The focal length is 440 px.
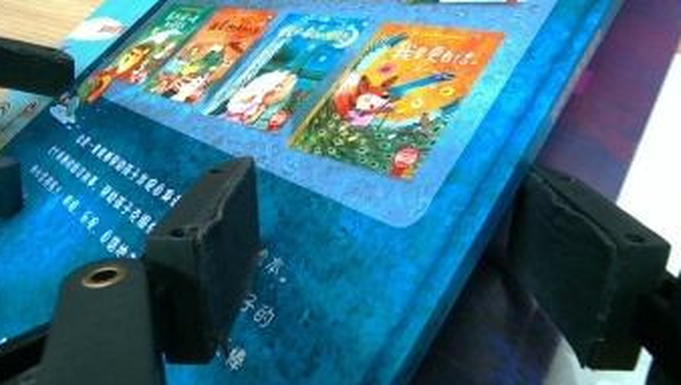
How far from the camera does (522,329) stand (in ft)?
0.35

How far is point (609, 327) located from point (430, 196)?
37 millimetres

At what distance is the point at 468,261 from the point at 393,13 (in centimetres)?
9.4

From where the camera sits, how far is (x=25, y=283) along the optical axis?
0.14 metres

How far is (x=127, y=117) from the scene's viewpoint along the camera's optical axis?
0.17m

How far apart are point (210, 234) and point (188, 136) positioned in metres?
0.09

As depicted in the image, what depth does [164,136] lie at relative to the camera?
0.505 ft

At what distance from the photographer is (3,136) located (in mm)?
231

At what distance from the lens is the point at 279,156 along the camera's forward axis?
0.377 feet

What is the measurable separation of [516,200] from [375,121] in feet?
0.12

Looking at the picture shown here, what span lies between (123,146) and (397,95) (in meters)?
0.11

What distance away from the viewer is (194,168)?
0.440 ft

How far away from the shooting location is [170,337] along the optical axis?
2.76 inches

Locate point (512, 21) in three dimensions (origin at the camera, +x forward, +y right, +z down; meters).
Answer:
(0.106, 0.043, -0.043)

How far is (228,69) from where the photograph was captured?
0.541 feet

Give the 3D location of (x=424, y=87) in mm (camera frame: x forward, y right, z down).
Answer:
(105, 20, -26)

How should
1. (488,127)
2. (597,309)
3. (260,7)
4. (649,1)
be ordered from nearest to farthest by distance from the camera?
(597,309) < (488,127) < (649,1) < (260,7)

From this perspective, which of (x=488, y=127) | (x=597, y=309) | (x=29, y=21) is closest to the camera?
(x=597, y=309)

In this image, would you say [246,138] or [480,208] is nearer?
[480,208]

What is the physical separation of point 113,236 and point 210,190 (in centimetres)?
7.1

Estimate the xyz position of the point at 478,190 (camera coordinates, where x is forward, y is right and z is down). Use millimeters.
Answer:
(83, 26, 0)

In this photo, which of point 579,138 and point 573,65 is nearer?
point 573,65

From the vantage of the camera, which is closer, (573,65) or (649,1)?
(573,65)
